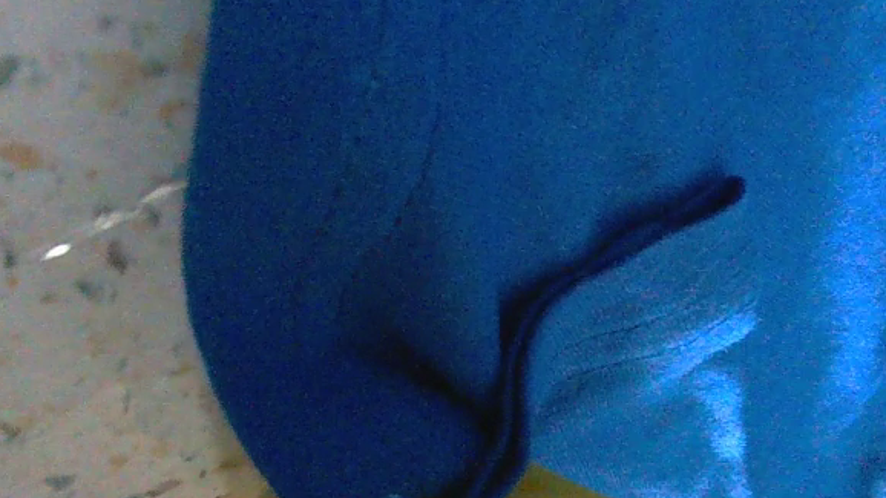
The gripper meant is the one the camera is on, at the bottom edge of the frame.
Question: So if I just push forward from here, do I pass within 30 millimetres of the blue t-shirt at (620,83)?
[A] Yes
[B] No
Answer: [B]

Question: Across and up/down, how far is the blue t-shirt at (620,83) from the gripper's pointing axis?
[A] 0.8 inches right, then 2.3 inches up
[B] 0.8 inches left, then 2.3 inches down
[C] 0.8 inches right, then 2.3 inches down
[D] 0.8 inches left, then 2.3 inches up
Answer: [A]

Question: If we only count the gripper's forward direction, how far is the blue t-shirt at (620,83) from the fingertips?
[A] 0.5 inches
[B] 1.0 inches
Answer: [A]

